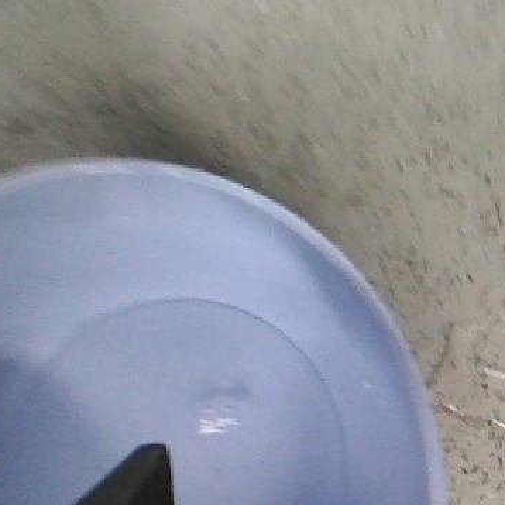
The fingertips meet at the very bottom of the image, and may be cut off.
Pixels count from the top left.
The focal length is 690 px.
<question>How far are the tips of the gripper jaws from the pale blue vessel at (103, 443)?
A. 40 millimetres
B. 24 millimetres
C. 69 millimetres
D. 118 millimetres</question>
<answer>D</answer>
